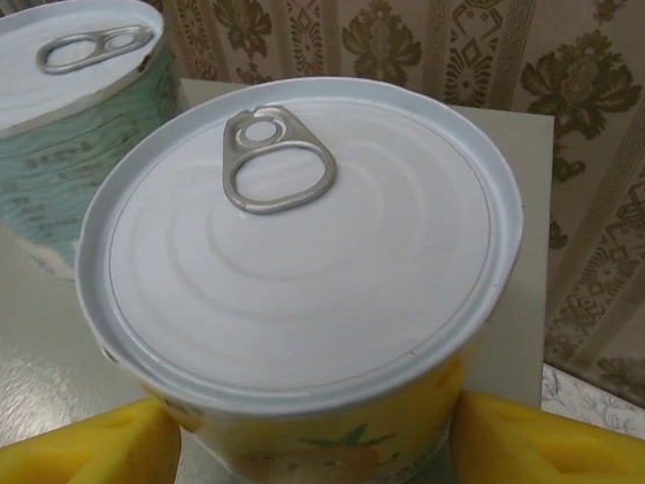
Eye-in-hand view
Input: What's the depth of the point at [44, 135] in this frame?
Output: 106 mm
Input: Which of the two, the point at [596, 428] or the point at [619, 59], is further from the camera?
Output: the point at [619, 59]
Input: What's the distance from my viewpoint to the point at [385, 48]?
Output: 345 mm
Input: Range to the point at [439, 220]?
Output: 77 mm
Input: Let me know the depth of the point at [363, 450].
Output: 74 mm
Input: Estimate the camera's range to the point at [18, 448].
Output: 67 mm
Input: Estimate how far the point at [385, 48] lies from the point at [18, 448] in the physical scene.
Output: 345 mm
